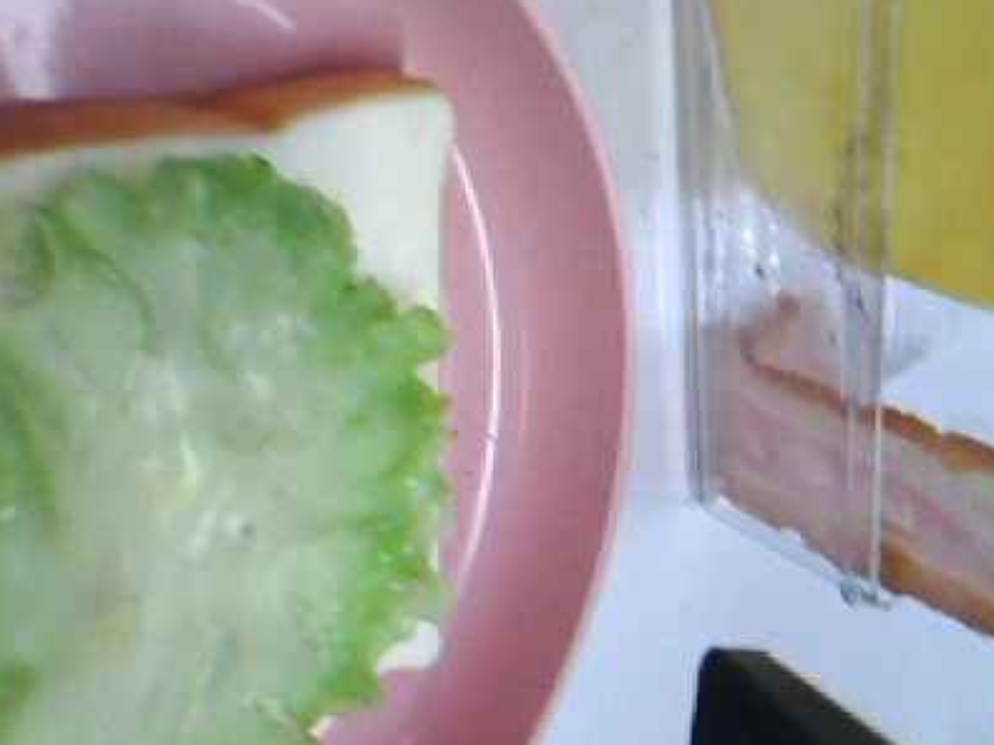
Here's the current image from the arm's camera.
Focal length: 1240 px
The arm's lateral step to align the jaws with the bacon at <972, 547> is 5.3 in right.
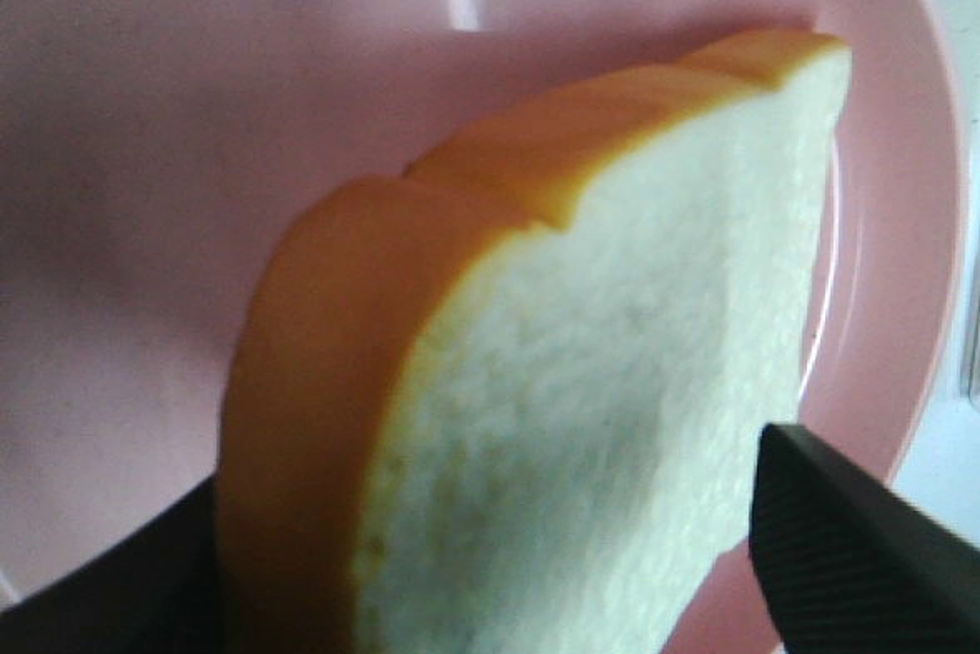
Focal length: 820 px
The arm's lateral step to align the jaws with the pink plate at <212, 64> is 1.8 in left.
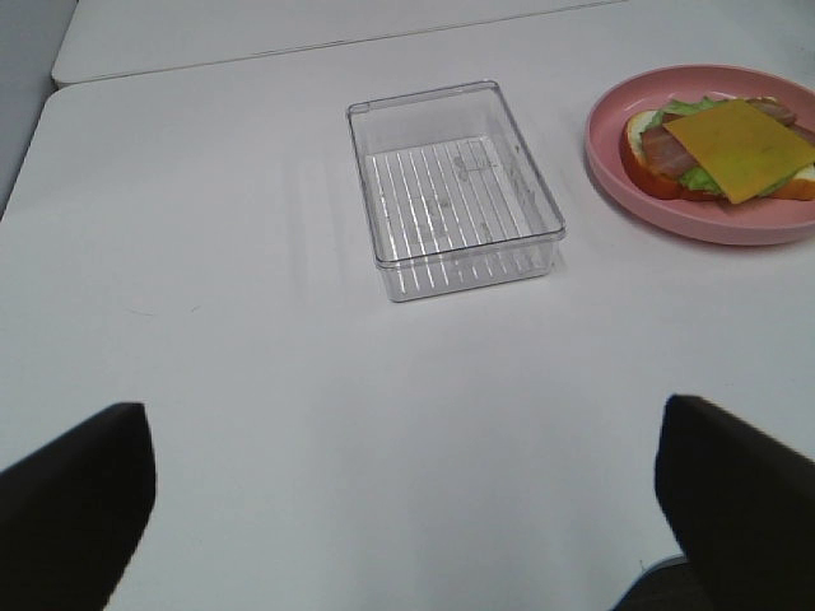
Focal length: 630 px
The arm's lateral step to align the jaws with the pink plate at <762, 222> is 10.7 in right.
